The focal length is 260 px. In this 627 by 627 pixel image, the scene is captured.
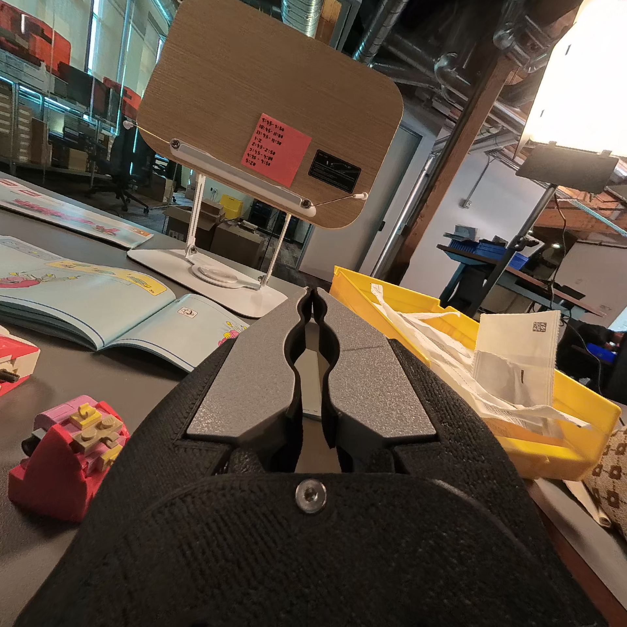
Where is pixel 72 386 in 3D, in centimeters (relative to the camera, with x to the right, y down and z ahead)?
(-15.4, 4.7, 16.8)

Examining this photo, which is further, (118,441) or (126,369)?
(126,369)

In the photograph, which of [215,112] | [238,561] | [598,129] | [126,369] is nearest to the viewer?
[238,561]

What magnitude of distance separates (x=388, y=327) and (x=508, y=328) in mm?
176

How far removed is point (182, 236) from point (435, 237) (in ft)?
13.501

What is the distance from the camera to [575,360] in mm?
2801

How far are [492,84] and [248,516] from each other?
3.490 meters

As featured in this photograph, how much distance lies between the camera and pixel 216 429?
0.217 feet

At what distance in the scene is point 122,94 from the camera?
13.255 ft

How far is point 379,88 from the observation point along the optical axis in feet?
1.249

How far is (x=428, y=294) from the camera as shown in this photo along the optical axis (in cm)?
496.9

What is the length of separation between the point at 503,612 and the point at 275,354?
7.2cm

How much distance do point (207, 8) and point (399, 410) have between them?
1.822ft

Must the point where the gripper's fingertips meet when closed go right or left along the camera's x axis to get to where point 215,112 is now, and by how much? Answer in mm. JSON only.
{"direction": "left", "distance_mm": 138}

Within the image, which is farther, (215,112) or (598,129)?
(598,129)

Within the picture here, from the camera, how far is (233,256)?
2787 mm

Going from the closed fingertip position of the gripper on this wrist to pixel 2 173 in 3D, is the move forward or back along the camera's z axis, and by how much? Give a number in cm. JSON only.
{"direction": "forward", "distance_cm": 32.3}

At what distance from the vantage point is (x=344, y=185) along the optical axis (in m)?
0.387

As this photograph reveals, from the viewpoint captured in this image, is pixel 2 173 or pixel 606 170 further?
pixel 606 170

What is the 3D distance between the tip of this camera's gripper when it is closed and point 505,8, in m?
3.328

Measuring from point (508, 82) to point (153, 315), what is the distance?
13.603 ft

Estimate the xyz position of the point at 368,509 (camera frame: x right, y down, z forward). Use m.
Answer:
(0.010, 0.036, 0.048)

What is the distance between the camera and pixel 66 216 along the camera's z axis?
1.335ft

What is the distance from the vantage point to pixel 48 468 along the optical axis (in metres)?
0.105

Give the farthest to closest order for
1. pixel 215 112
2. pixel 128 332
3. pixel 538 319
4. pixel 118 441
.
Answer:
pixel 215 112 → pixel 538 319 → pixel 128 332 → pixel 118 441

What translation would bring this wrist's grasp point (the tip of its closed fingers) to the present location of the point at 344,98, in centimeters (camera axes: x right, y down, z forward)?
(4.5, -29.6, 22.5)

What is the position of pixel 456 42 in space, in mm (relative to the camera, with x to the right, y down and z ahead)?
(1301, -2467, 2396)
